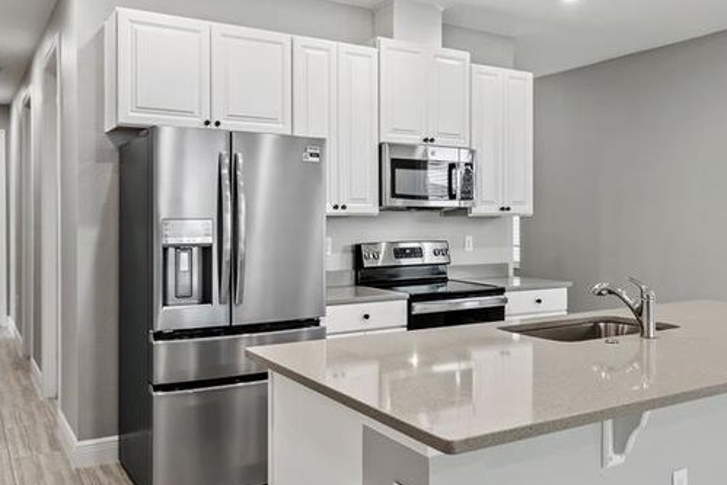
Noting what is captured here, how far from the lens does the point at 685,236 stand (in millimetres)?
5342

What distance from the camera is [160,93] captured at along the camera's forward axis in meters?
3.28

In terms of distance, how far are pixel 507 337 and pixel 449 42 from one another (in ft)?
9.96

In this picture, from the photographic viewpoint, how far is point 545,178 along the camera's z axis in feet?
21.9

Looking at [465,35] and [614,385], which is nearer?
[614,385]

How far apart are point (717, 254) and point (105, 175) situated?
4.41 m

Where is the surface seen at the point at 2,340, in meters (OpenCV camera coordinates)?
(-3.86, 1.04, 6.91)

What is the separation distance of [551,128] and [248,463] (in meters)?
4.74

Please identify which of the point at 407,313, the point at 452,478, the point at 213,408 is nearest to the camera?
the point at 452,478

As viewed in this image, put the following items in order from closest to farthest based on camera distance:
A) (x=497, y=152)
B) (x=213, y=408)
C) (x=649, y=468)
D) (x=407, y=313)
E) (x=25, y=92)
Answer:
(x=649, y=468) → (x=213, y=408) → (x=407, y=313) → (x=497, y=152) → (x=25, y=92)

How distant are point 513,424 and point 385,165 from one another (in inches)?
115

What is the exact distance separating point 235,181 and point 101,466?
1.73m

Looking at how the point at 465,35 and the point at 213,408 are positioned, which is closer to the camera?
the point at 213,408

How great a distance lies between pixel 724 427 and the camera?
7.62 ft

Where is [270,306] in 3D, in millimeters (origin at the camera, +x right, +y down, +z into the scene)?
(-465, 316, 3254)

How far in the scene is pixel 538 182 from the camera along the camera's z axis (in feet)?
22.2

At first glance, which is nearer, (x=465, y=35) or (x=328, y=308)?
(x=328, y=308)

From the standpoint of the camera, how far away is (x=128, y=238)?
10.9ft

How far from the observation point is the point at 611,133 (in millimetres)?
5938

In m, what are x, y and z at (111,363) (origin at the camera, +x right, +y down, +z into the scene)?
(-1.39, 0.66, 3.59)

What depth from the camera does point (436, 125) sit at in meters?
4.34

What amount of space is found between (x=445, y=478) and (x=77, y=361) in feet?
8.71

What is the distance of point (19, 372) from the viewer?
553cm
